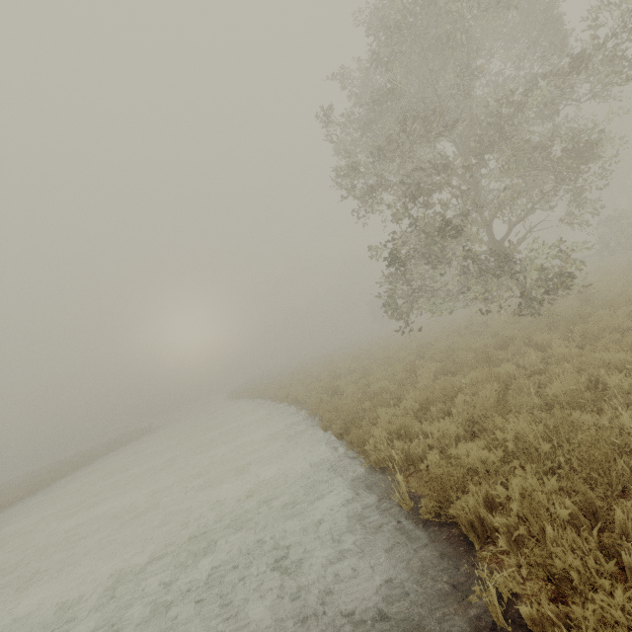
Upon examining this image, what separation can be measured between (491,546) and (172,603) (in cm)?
456

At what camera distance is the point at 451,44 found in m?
9.34

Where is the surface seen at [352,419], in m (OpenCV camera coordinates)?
(0.93, 2.66, 8.14)

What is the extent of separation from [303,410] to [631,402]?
11168mm

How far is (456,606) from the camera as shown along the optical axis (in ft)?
9.42

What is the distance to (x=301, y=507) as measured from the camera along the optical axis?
5996 mm

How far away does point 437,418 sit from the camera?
21.6ft

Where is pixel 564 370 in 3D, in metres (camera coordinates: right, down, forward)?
(4.78, 1.06, 6.09)

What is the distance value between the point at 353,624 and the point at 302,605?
77 cm

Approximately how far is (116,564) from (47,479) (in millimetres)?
23548

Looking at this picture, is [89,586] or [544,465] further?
[89,586]

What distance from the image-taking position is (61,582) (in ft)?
22.8

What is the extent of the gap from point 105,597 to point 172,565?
3.91 feet

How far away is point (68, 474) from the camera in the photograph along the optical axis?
24703mm

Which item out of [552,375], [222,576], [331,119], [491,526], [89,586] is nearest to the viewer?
[491,526]

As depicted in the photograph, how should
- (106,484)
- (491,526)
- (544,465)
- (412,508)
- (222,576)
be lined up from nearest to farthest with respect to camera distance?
(491,526) → (544,465) → (412,508) → (222,576) → (106,484)

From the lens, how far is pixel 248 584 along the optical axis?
4.41 metres

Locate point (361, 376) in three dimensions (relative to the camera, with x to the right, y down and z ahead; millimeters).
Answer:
(1930, 2552, 13281)

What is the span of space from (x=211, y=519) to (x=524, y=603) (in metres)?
6.42

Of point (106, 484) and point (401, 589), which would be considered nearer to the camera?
point (401, 589)

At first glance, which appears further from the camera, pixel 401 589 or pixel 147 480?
pixel 147 480
